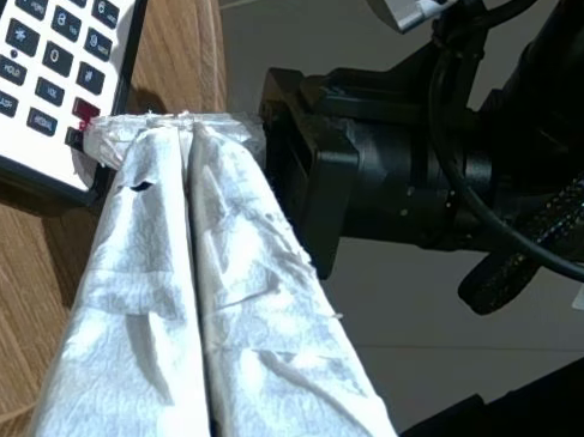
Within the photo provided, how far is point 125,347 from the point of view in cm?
8.4

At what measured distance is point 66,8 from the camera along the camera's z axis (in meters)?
0.305

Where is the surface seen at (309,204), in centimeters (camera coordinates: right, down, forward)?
(0.5, -0.5, 29.3)

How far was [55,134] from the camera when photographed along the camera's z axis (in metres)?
0.304

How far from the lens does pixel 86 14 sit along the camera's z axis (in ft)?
1.041

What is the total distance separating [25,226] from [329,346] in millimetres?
272

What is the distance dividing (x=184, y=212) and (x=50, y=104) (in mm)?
212

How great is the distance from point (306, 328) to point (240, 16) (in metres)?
1.174

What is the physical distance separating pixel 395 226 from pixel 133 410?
10.23 inches

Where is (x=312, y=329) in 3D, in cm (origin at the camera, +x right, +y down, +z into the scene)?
(0.2, 1.3, 9.1)

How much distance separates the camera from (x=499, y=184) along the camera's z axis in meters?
0.328

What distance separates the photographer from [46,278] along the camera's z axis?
1.120 ft

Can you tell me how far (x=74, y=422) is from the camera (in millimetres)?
74

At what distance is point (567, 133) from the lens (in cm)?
30.6

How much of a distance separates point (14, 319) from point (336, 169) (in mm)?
149

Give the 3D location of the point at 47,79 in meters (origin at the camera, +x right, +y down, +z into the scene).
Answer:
(-0.096, -0.055, 0.297)

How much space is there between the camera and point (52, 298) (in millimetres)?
344
